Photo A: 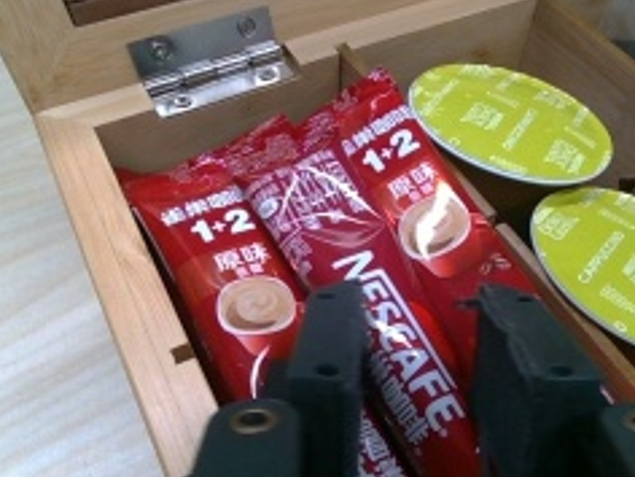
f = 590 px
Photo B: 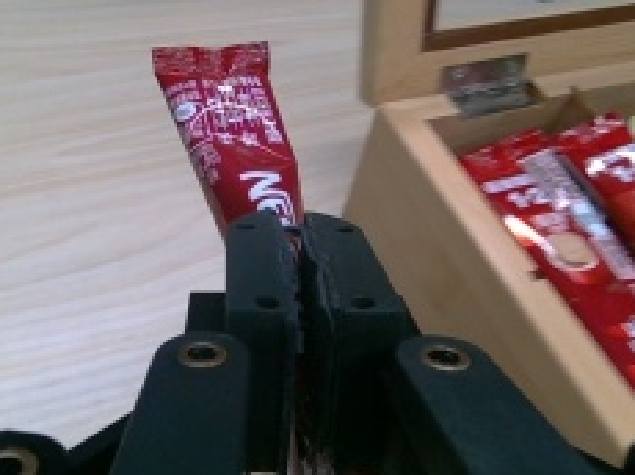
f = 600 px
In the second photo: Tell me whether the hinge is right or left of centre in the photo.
right
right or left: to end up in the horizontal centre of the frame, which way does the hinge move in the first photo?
right
